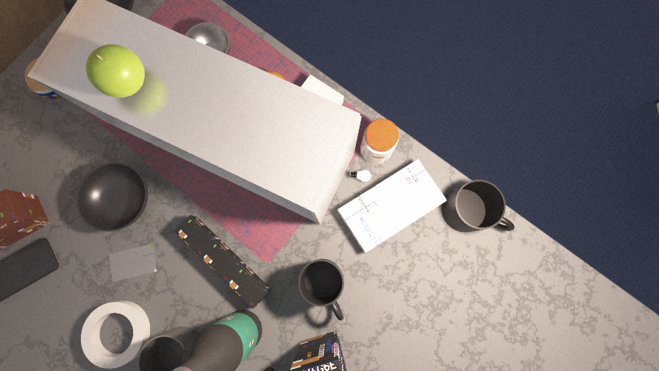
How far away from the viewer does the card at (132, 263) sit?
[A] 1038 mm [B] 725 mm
[B] 725 mm

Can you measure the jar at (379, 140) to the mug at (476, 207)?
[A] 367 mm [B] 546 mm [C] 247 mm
[C] 247 mm

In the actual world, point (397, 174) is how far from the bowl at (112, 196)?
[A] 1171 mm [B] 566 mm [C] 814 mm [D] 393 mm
[B] 566 mm

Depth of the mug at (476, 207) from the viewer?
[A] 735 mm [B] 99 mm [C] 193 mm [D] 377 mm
[A] 735 mm

